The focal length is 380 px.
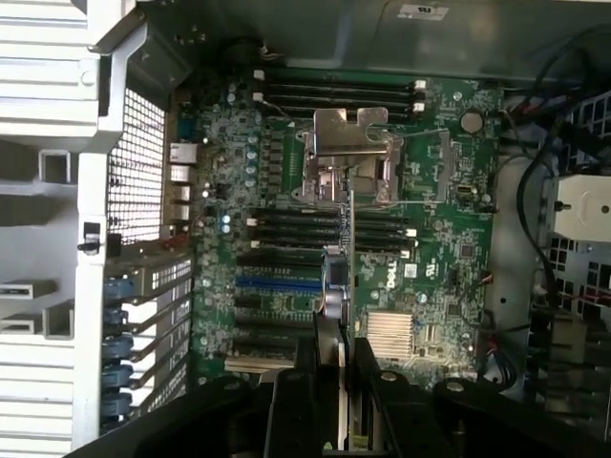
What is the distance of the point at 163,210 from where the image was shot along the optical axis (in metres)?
0.33

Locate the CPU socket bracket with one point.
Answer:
(349, 152)

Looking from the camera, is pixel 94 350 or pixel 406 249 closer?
pixel 94 350

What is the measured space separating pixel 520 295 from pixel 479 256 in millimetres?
63

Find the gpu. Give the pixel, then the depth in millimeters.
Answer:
(337, 287), 148 millimeters

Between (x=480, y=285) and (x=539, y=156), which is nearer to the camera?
(x=539, y=156)

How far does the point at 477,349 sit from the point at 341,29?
1.028 ft

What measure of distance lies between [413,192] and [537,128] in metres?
0.14

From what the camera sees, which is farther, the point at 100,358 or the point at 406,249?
the point at 406,249

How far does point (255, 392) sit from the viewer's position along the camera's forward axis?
0.10 m

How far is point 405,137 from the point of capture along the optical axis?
0.35 metres

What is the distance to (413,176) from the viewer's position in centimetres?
35.5

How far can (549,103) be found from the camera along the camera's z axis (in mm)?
344

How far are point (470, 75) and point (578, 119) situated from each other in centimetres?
10.2

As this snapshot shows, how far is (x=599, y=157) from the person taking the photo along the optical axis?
305 millimetres

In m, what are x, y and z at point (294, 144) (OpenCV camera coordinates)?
(-0.010, -0.084, 0.356)

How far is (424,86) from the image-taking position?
0.33 metres

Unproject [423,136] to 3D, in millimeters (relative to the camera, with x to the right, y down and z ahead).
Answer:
(111, -91, 352)

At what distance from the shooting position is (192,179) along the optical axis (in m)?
0.34
